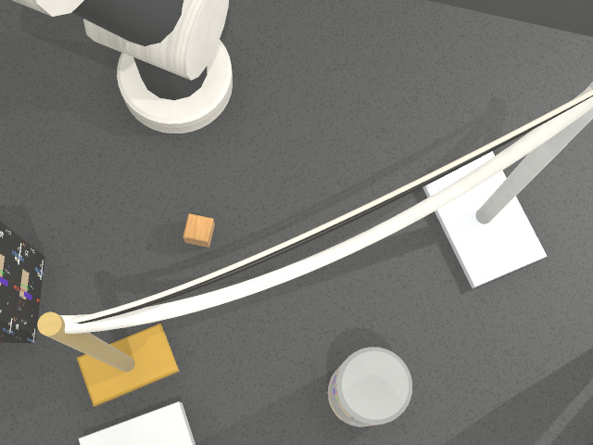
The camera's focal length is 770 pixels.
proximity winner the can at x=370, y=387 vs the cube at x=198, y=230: The can.
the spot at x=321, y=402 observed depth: 77.5 centimeters.
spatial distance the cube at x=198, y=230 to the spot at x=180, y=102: 14.1 centimeters.
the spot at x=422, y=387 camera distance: 78.2 centimeters.
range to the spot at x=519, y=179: 68.3 centimeters.
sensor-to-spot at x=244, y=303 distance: 80.1 centimeters.
